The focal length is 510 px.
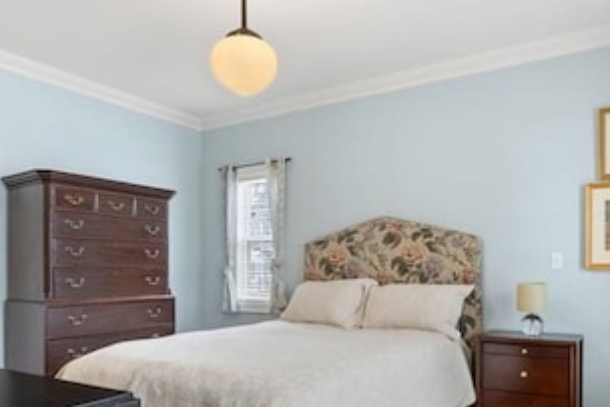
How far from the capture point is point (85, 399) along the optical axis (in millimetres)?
846

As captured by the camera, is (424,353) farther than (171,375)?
Yes

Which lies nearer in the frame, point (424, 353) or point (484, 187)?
point (424, 353)

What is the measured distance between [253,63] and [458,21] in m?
1.50

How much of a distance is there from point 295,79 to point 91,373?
2.71 m

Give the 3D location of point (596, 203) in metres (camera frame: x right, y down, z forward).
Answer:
(1.82, 0.01, 3.08)

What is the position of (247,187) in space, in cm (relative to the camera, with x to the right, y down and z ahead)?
(-51, -12, 490)

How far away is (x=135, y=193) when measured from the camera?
13.0 feet

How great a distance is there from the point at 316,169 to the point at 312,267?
2.74ft

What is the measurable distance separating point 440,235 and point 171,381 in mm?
2273

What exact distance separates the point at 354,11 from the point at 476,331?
217 cm

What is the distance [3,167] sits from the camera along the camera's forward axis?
12.3ft

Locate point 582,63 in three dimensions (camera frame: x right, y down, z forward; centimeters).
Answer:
(179, -88, 329)

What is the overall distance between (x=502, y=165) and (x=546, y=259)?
0.71m

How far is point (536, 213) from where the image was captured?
3321mm

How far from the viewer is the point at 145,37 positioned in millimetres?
3544

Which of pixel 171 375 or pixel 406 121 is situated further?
pixel 406 121

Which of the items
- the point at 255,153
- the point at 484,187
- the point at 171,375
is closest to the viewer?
the point at 171,375

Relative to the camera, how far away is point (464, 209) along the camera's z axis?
11.9ft

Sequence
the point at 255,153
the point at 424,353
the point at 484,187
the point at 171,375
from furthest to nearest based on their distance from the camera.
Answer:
the point at 255,153, the point at 484,187, the point at 424,353, the point at 171,375

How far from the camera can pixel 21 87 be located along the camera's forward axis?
12.8 feet

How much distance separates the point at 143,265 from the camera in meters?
3.98

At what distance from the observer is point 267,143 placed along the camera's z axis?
4.76 metres
